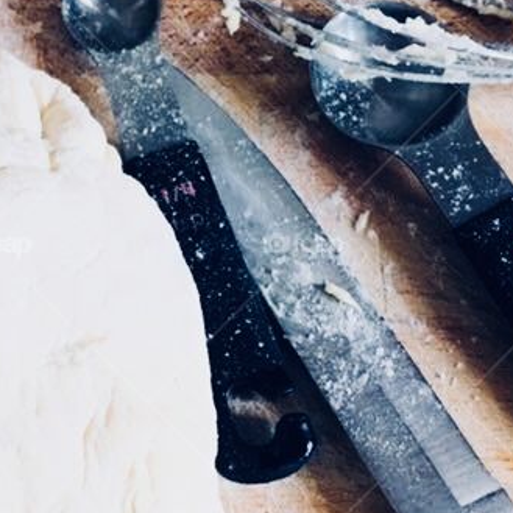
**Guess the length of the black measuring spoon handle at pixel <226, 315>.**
Looks like 7.3 centimeters.

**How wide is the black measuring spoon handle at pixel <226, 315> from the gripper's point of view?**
1.3 centimeters or so.

